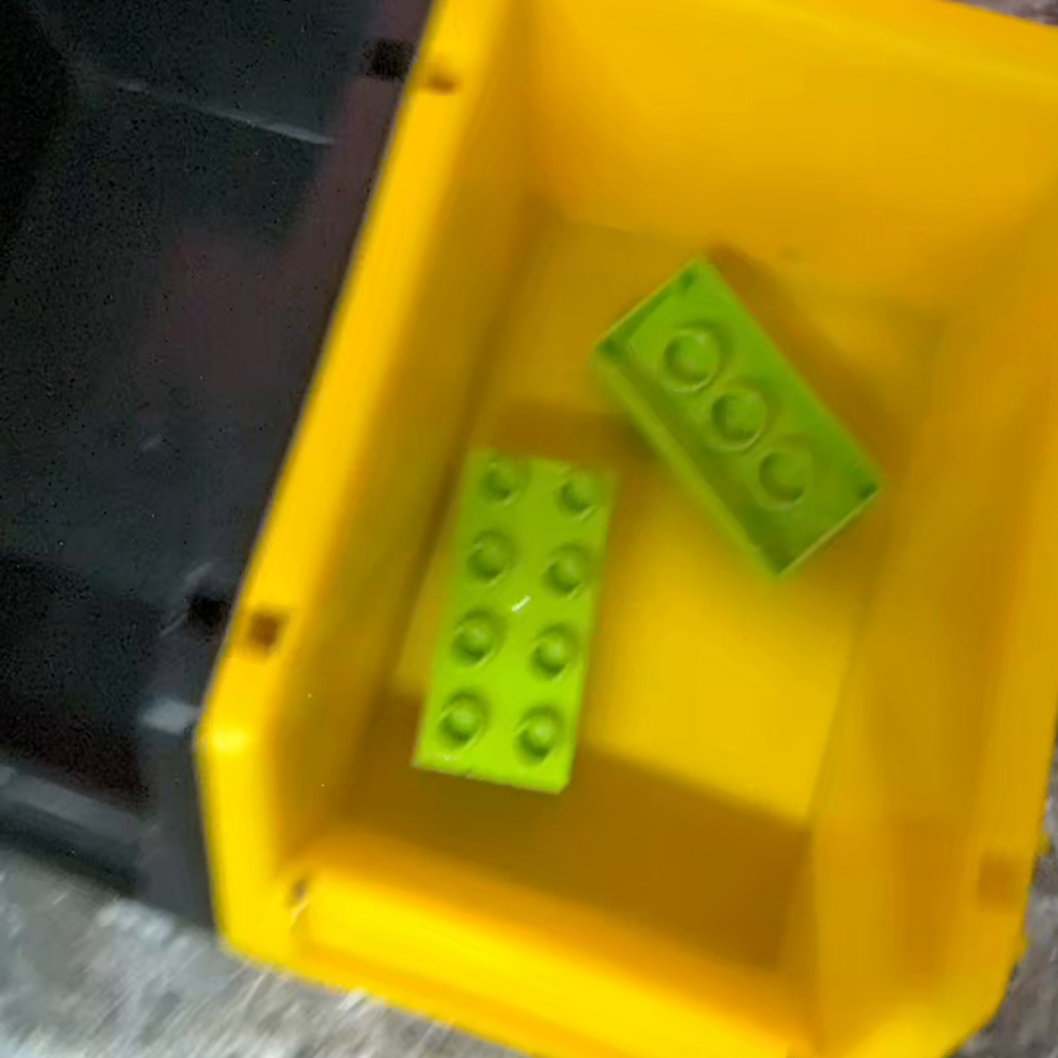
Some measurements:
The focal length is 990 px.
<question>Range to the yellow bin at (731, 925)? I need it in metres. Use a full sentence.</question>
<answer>From the viewpoint of this photo, the yellow bin at (731, 925) is 0.214 m away.</answer>
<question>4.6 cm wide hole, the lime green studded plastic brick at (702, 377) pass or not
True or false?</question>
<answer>true</answer>
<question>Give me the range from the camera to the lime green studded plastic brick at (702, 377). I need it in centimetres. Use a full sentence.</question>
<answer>The range from the camera to the lime green studded plastic brick at (702, 377) is 21.5 cm.</answer>
